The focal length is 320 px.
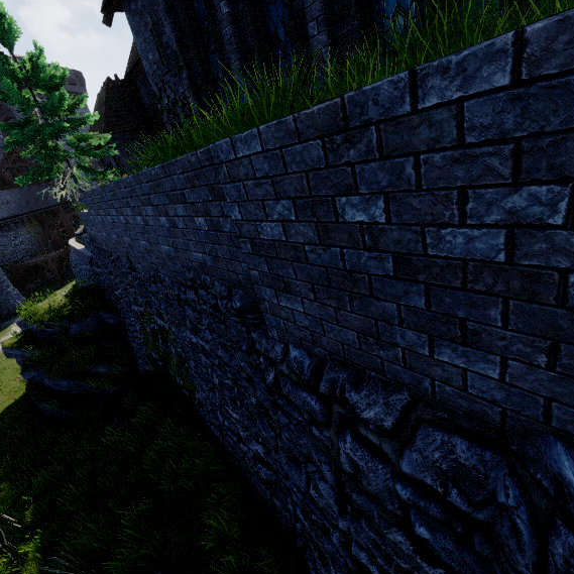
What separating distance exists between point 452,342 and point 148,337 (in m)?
9.96

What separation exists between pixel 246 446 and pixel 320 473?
2314 millimetres

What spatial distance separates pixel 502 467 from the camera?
76.7 inches

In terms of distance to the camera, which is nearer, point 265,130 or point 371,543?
point 265,130

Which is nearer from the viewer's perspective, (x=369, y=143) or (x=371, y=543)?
(x=369, y=143)

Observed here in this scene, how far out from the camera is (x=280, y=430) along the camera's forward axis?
441 centimetres

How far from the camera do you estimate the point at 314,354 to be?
339 centimetres

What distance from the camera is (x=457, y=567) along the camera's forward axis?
7.49ft

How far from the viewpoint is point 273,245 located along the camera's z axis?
3.07m

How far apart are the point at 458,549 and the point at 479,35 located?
3.69 m

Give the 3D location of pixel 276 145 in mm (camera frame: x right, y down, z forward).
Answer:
(-75, -1051, 2449)

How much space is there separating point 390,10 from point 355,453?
706 centimetres

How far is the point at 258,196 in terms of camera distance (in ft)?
9.56

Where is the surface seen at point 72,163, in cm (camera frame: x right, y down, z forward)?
(-2812, -1602, 4309)

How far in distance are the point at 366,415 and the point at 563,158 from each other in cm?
223

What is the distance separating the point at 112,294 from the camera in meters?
13.5

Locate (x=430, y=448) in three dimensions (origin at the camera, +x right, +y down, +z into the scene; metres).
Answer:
(1.04, 1.17, 2.29)

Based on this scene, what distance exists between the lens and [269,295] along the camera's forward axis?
3571 millimetres

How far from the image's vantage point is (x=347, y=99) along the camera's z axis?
6.05 feet

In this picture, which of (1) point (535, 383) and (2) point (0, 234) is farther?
(2) point (0, 234)

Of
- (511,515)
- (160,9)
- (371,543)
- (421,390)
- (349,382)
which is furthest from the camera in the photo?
(160,9)

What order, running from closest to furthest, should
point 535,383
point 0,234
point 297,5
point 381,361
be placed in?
point 535,383
point 381,361
point 297,5
point 0,234

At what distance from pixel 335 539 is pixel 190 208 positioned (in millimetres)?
4670
